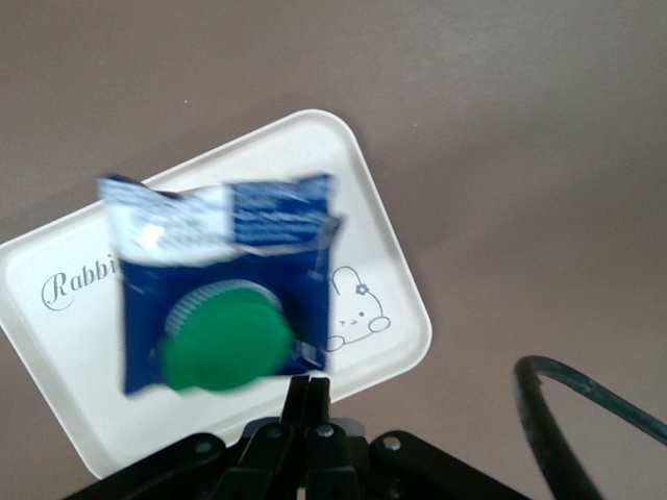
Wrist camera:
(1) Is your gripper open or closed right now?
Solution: My gripper looks closed, with its fingertips together.
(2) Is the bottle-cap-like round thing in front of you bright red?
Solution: No, it's green.
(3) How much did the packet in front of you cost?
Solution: I can't tell its price from a photo.
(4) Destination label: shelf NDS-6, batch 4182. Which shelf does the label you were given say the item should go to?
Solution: Shelf NDS-6.
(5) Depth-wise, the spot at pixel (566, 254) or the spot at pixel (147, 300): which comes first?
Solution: the spot at pixel (147, 300)
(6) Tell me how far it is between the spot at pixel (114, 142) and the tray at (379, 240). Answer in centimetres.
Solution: approx. 21.5cm
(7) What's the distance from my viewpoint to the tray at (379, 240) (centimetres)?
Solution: approx. 31.7cm
